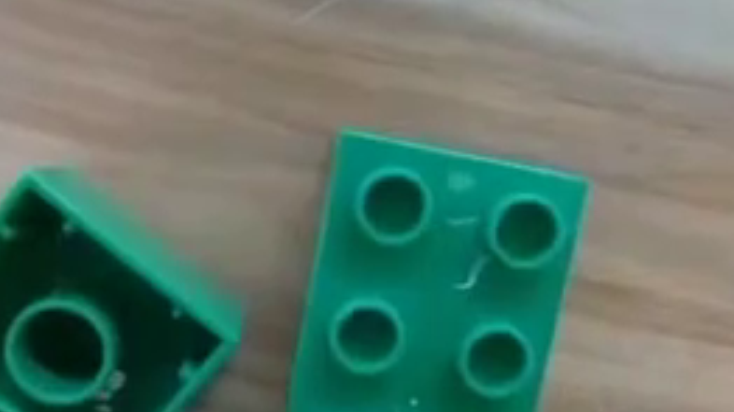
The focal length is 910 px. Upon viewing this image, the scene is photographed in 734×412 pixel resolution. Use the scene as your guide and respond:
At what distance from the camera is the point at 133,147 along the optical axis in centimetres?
13.1

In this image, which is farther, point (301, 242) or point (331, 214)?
point (301, 242)

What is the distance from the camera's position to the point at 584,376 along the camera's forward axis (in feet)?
0.452

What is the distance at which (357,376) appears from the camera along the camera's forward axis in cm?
11.3

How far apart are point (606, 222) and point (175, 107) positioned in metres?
0.065

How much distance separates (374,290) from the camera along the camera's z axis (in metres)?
0.113

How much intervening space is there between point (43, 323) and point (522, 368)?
0.197ft

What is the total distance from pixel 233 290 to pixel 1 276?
0.034m

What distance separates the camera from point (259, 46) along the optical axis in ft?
0.430

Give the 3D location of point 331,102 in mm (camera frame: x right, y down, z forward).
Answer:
(-5, -14, 132)

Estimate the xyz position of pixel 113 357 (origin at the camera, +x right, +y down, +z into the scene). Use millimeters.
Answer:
(-31, 19, 110)

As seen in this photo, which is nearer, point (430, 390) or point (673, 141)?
point (430, 390)

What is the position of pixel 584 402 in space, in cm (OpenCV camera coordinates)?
(3.3, 3.0, 13.8)

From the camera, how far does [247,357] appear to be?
0.440ft

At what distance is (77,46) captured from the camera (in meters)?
0.129

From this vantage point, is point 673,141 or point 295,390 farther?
point 673,141

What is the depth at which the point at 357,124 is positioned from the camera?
5.23 inches

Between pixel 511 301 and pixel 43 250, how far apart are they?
0.059 m

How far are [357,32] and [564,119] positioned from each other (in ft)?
0.106

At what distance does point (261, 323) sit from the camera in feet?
0.439

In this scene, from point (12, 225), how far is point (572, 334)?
0.081 metres
